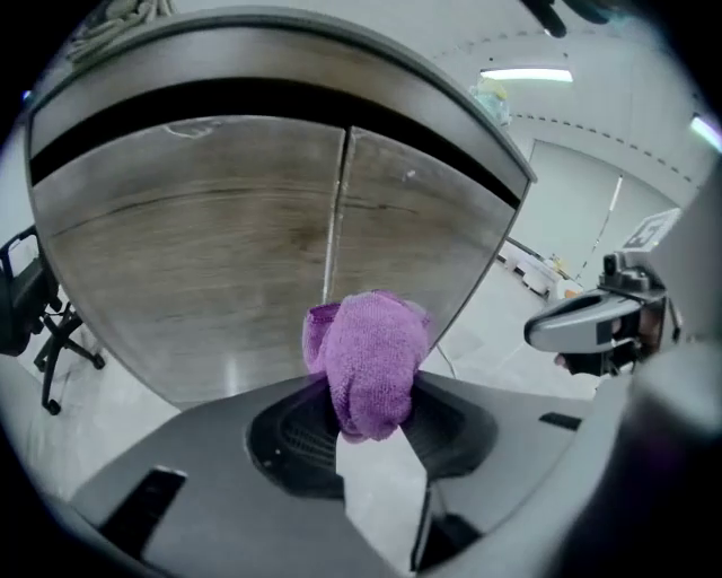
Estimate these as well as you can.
> What distance is the cabinet doors at (213, 243) from the camera at, in cm?
about 12.5 centimeters
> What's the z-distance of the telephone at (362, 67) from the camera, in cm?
I can't spot any telephone.
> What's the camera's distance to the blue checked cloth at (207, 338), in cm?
I don't see a blue checked cloth.
